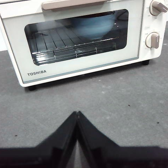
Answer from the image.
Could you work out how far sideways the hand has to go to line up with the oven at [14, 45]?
5.0 inches to the left.
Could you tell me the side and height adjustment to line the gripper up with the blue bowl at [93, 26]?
1.4 inches to the right and 2.7 inches up.
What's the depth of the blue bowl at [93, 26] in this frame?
13.5 inches.
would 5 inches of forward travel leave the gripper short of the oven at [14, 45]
Yep.
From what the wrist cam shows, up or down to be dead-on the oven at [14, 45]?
Up.
